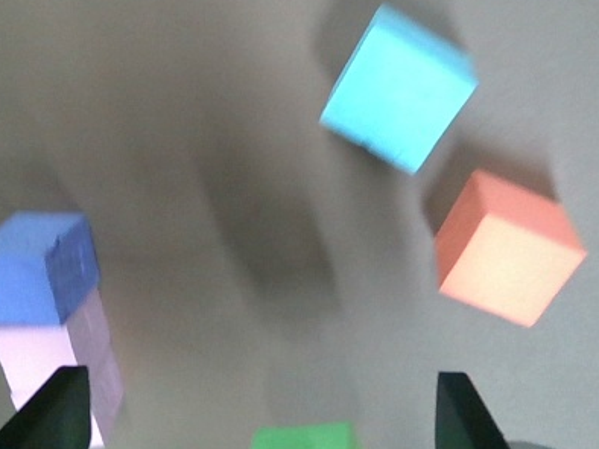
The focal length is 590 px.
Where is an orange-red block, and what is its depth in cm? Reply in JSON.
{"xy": [511, 248], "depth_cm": 33.5}
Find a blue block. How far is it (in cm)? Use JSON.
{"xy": [406, 81], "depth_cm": 30.5}
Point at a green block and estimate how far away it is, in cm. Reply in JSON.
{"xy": [332, 442], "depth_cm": 28.2}
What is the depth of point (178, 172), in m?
0.418
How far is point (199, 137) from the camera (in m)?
0.404
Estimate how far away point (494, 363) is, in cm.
44.5
